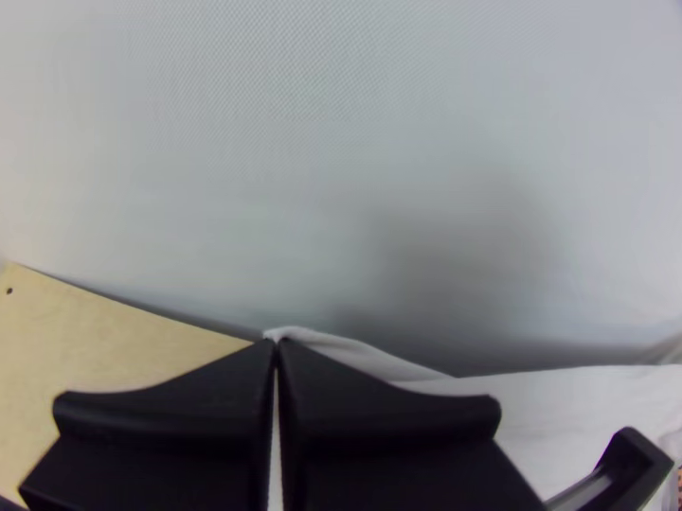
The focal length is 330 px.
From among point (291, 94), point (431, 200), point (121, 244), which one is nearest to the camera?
point (291, 94)

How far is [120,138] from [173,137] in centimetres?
2.7

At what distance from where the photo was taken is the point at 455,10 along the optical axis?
7.9 centimetres

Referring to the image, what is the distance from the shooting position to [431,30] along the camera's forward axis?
3.36 inches

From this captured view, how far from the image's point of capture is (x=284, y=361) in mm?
75

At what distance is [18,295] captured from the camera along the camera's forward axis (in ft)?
0.546

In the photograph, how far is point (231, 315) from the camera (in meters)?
0.217

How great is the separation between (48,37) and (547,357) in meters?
0.417

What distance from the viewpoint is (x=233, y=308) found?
0.686ft

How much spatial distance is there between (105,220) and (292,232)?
0.110m

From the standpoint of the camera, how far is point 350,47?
0.301 feet

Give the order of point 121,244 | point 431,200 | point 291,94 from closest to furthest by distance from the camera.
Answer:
point 291,94 < point 431,200 < point 121,244

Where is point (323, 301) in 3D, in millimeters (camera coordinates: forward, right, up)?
(199, -10, -28)

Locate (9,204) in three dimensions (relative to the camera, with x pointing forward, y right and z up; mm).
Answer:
(136, -224, 38)

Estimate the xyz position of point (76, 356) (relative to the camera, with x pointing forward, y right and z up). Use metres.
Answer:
(0.161, -0.177, -0.071)

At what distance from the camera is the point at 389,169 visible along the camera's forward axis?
129mm

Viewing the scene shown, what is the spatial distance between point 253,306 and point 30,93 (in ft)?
0.607

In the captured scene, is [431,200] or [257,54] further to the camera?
[431,200]

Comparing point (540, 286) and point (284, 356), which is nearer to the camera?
point (284, 356)

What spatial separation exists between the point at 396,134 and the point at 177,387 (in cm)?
10.9

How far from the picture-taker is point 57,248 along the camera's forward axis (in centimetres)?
16.9

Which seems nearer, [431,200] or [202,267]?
[431,200]
